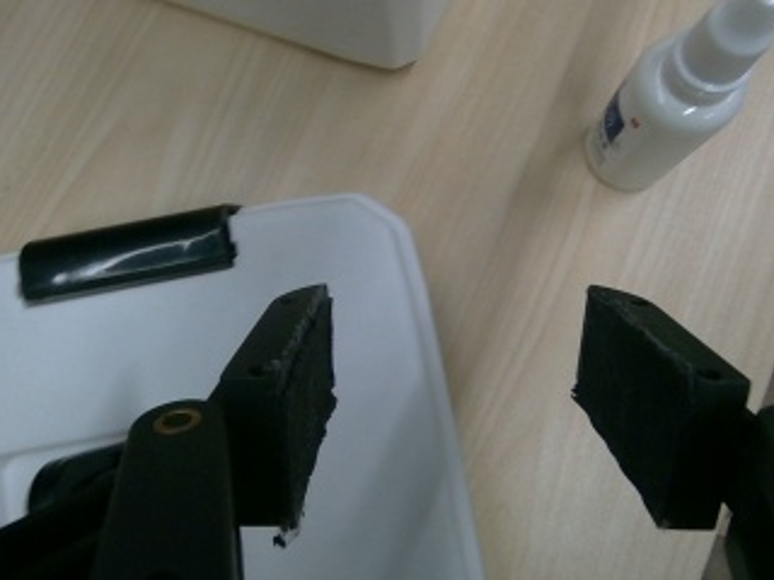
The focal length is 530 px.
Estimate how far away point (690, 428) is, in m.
0.072
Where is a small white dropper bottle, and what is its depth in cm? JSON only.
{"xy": [680, 100], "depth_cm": 13.8}
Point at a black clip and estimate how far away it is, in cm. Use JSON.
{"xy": [126, 250], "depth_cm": 16.4}
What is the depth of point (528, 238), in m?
0.190
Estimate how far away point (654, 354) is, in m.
0.081
